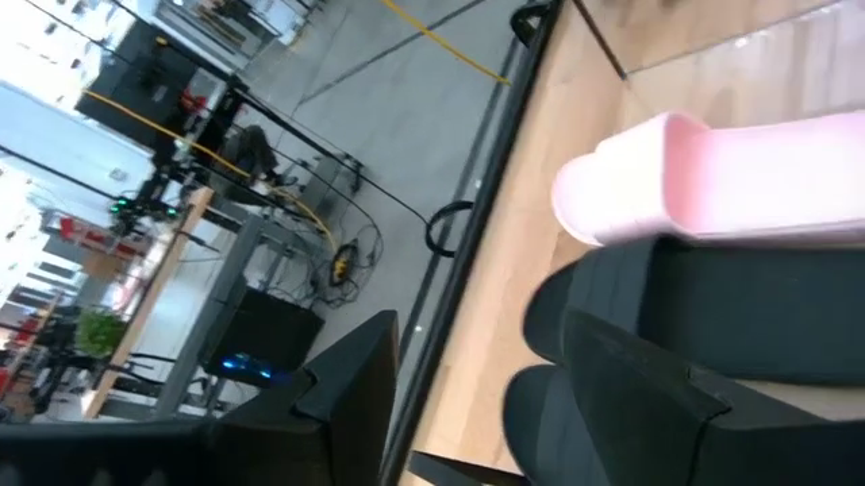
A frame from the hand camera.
[request] How far past the fingertips, in the pointing direction, is the pink slide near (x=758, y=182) (meters)? Number only.
[reply] 0.189
[request] how much do we shift the wrist sideways to center the fingers on the pink slide
(Unit: meters) Number only. Use signs: + is right.
[reply] +0.203
